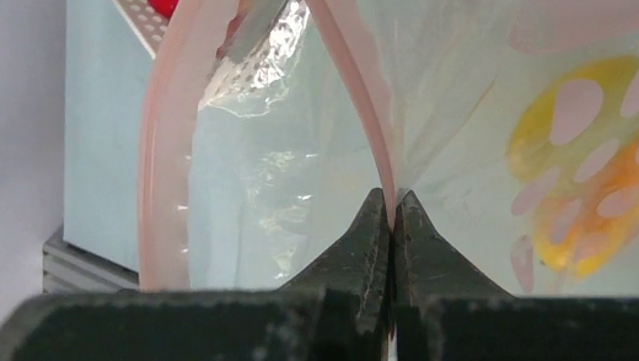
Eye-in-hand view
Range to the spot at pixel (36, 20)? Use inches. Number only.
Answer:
29.8
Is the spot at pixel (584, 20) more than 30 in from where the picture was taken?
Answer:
No.
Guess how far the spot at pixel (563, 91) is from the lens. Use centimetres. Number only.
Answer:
34.6
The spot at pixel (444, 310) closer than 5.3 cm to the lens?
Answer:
Yes.
